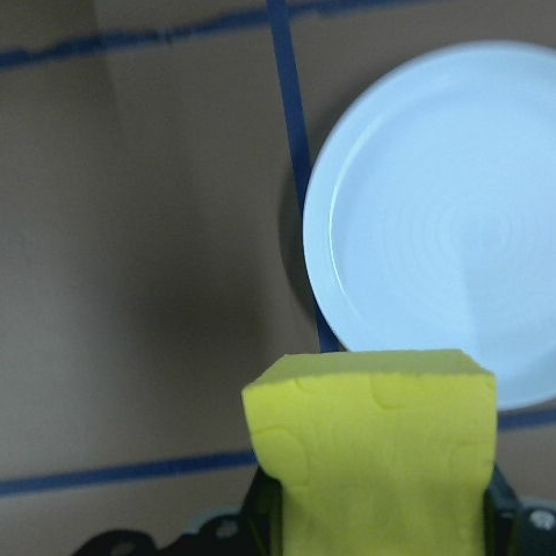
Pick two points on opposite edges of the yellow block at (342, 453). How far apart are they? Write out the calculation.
True size ≈ 6.0 cm
Edges: (254, 453), (495, 453)
Size in pixels = 495 - 254 = 241 px
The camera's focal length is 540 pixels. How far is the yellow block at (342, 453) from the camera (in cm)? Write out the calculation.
Depth = focal length · true size / size in pixels = 540 · 6.0 / 241 = 13.4 cm
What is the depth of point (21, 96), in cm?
28.5
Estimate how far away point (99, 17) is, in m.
0.278
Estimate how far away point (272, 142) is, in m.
0.283
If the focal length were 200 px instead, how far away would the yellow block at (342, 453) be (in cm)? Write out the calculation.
Depth = focal length · true size / size in pixels = 200 · 6.0 / 241 = 5.0 cm
